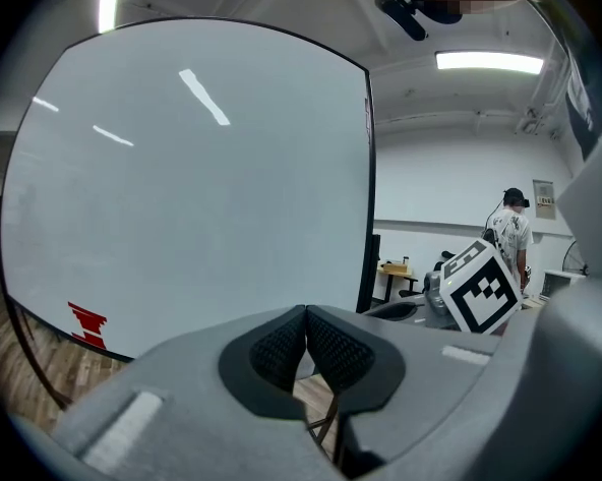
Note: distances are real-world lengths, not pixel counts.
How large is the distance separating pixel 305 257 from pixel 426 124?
10.590 ft

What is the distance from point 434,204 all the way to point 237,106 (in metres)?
2.818

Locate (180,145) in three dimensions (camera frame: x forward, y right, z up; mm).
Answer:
(203, -215, 164)

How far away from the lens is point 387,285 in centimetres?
232.8

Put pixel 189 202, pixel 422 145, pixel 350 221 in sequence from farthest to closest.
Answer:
pixel 422 145
pixel 350 221
pixel 189 202

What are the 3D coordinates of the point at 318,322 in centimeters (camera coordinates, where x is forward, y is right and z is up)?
(9.3, 1.1, -5.3)

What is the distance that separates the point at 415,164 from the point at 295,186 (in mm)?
2882

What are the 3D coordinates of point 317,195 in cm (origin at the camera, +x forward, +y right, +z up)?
(31.0, 3.5, 9.3)

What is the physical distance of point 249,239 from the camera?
269 mm

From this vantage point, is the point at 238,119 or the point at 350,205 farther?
the point at 350,205

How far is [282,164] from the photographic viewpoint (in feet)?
0.905

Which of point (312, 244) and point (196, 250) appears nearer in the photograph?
point (196, 250)

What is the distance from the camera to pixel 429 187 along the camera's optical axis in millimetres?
1947

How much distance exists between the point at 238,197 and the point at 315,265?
0.204 m

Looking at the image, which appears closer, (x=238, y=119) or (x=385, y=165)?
(x=238, y=119)

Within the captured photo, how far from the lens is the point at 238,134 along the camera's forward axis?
238mm

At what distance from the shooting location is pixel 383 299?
2.443 m

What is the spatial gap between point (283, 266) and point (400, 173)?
288.8 centimetres

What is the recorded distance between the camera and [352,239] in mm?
354

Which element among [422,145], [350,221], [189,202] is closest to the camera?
[189,202]

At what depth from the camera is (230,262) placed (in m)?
0.261

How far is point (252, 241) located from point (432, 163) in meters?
3.028

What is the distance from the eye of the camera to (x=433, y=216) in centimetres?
194.2
